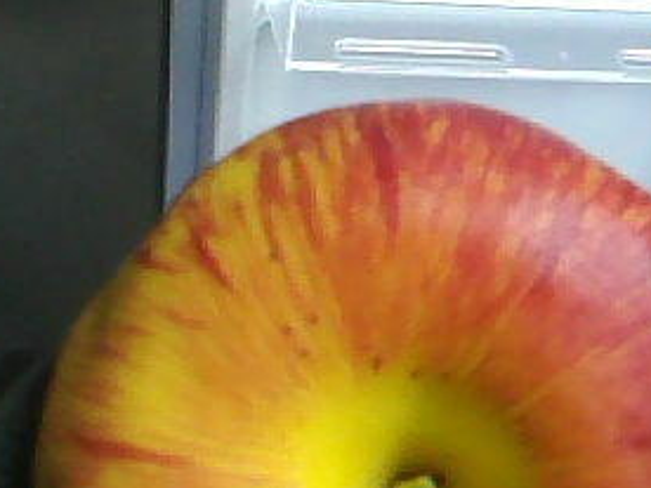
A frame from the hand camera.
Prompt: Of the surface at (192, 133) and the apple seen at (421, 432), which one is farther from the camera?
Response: The surface at (192, 133).

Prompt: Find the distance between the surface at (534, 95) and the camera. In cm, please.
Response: 64.6cm.

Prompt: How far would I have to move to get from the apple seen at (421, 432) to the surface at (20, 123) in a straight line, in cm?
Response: 209.8cm.

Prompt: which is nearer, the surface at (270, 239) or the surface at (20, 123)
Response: The surface at (270, 239).

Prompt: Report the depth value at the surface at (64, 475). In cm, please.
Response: 9.6cm.

